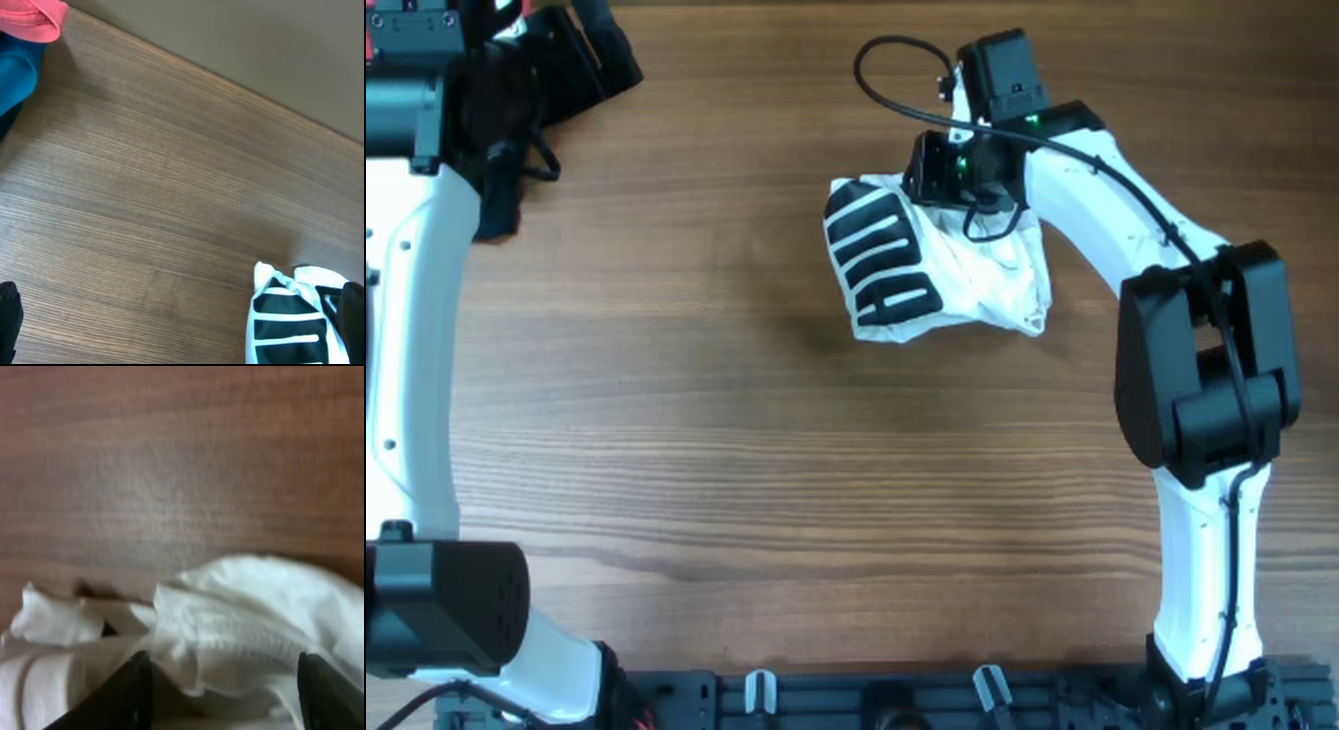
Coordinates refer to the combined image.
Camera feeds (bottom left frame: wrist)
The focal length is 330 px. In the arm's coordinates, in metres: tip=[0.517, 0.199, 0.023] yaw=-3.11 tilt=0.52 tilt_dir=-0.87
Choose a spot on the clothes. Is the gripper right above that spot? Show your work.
Clothes: pixel (246, 618)
Going straight down, the gripper lands at: (242, 656)
Error right in the picture ~ -0.001 m
Error up in the picture ~ 0.011 m
Picture right, in the arm's axes = (cos(yaw), sin(yaw)) = (cos(-3.11), sin(-3.11)) = (-1.000, -0.032)
Picture up, in the arm's axes = (-sin(yaw), cos(yaw)) = (0.032, -1.000)
Move = error right * picture right + error up * picture up = -0.001 * (-1.000, -0.032) + 0.011 * (0.032, -1.000) = (0.001, -0.011) m
Target = tip + move = (0.517, 0.199) + (0.001, -0.011) = (0.518, 0.188) m
Distance to move = sqrt(0.001**2 + (-0.011)**2) = 0.011 m
Lined up (within 0.02 m)? 0.011 < 0.02, so yes
